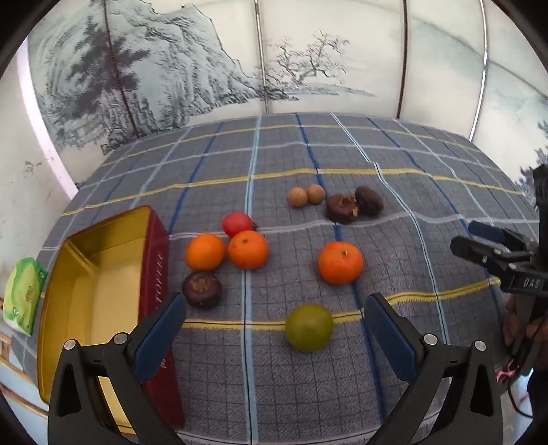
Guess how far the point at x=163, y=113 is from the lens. ~58.0 centimetres
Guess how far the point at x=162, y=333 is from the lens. ~7.2 centimetres
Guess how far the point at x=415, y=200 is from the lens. ~25.7 centimetres
